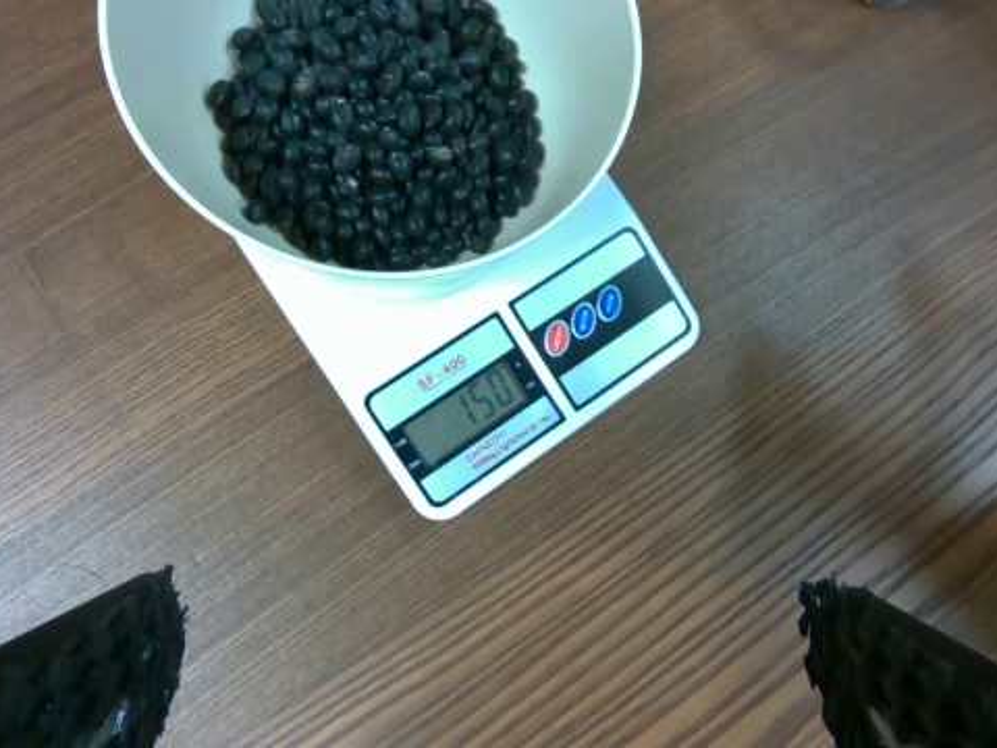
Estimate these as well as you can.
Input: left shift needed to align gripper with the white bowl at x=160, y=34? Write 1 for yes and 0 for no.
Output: 1
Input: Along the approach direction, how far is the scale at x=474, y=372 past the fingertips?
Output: 18.4 cm.
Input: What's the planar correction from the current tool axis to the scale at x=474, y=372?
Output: It's 1.5 cm to the left and 5.2 cm down.
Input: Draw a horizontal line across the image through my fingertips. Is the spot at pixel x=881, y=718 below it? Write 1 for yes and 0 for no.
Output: 1.
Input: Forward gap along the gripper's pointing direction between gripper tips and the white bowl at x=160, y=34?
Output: I'd say 17.9 cm.
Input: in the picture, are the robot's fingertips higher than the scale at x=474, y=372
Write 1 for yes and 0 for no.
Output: 0.
